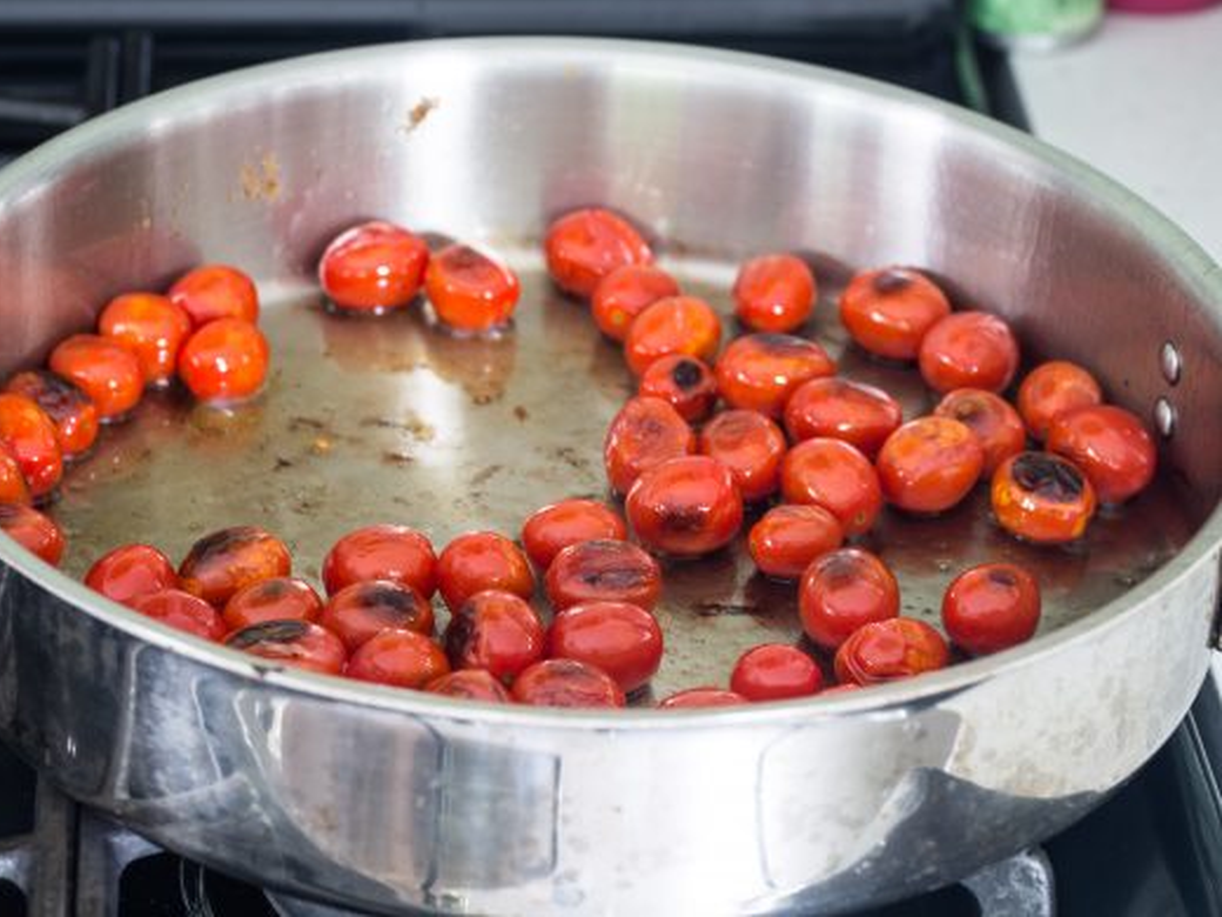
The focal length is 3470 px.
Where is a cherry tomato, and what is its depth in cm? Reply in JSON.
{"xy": [769, 370], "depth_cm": 85.0}
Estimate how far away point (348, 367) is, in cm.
87.8
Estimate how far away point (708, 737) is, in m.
0.646
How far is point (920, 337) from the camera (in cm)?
86.9
